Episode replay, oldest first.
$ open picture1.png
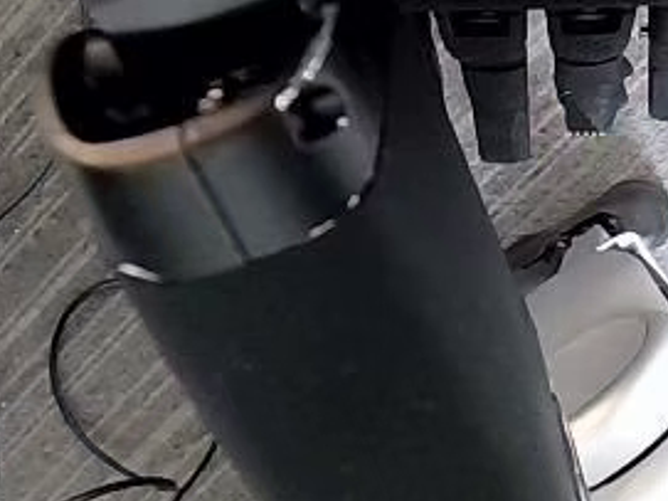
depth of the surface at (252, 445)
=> about 3.0 in
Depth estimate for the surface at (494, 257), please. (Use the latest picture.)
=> about 3.1 in
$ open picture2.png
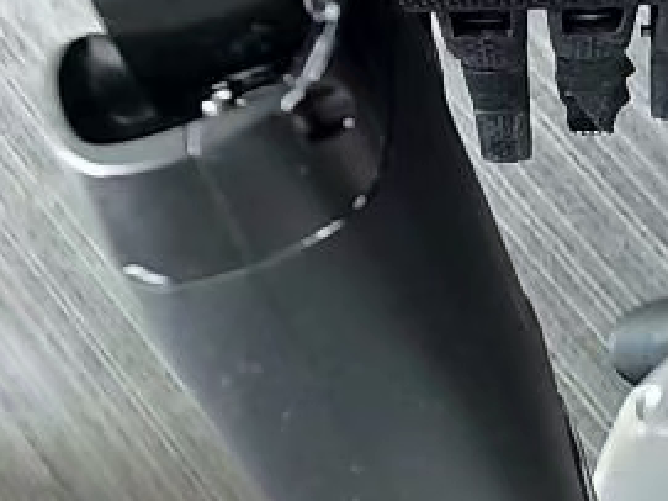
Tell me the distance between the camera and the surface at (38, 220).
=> about 30.0 in
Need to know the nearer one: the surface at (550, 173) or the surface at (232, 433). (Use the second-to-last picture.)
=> the surface at (232, 433)
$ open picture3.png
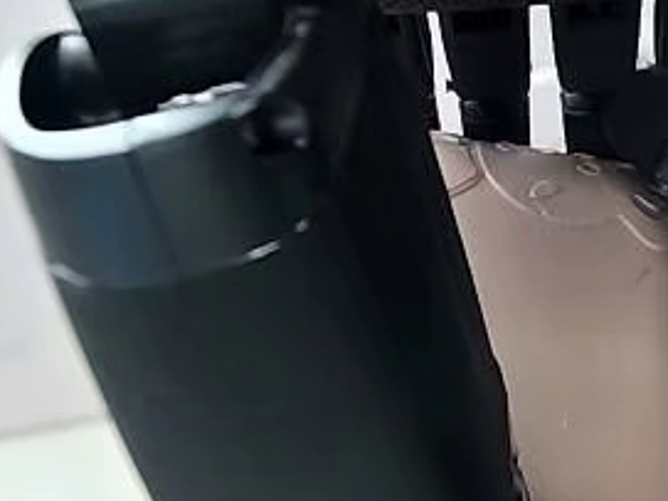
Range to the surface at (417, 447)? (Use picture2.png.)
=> about 3.0 in
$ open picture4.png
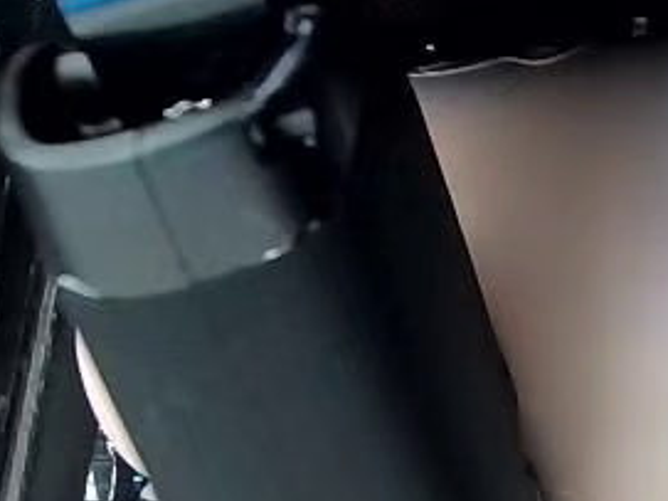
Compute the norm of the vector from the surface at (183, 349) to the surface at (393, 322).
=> about 0.7 in
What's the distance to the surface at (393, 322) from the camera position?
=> about 2.5 in
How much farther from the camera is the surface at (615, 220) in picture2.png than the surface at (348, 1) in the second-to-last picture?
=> 19.1 in
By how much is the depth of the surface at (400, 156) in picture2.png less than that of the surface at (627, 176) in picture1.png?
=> 18.2 in
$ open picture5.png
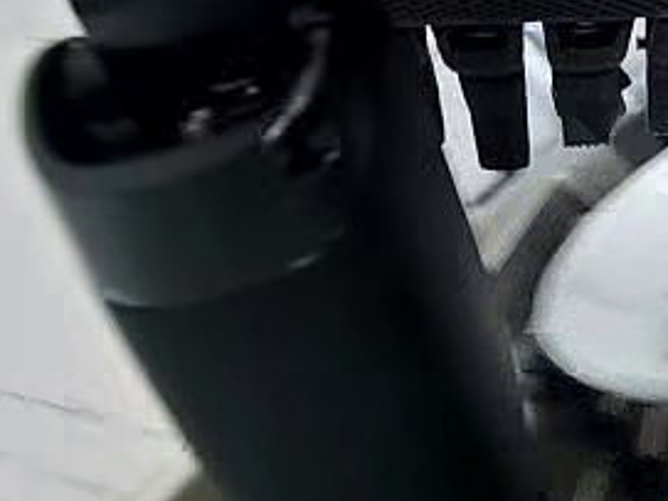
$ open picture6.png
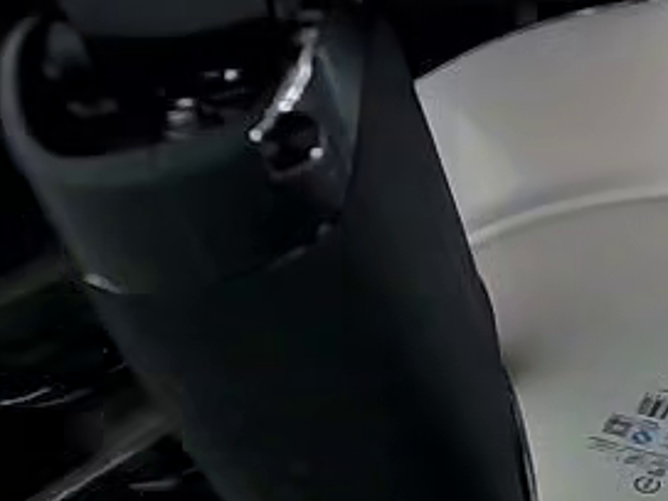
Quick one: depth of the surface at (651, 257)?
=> about 3.5 in
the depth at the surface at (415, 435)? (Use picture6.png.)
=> about 2.7 in
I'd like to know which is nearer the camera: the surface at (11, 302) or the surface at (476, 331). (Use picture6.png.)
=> the surface at (476, 331)
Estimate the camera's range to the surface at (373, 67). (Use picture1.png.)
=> about 2.5 in
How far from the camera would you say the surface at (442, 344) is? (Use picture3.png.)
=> about 2.6 in
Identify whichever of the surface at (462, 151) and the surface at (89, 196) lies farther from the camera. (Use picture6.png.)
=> the surface at (462, 151)
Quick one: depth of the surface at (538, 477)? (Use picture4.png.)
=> about 3.5 in
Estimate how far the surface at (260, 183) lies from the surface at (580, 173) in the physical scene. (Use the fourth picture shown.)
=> about 1.7 in
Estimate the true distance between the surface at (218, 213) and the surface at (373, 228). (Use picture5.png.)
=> about 0.5 in
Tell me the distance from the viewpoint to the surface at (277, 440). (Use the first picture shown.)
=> about 3.0 in
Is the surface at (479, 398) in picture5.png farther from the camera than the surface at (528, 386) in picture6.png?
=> nope
